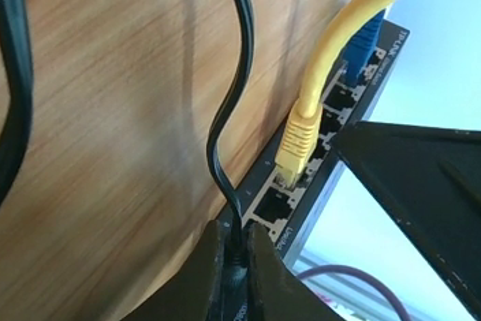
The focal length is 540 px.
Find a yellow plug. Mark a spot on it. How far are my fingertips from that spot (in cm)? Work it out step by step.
Where the fingertips would meet: at (235, 238), depth ≈ 14.9 cm
Yellow plug: at (302, 130), depth ≈ 15.6 cm
Forward = object depth − fingertip depth = 15.6 − 14.9 = 0.7 cm
Right of the fingertips ≈ 1.9 cm
Down from the fingertips ≈ -3.1 cm
Straight-line distance = √(forward² + right² + down²) = √(0.7² + 1.9² + (-3.1)²) = 3.7 cm
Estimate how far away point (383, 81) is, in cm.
21.7
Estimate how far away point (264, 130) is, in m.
0.18
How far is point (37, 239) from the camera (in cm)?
7.2
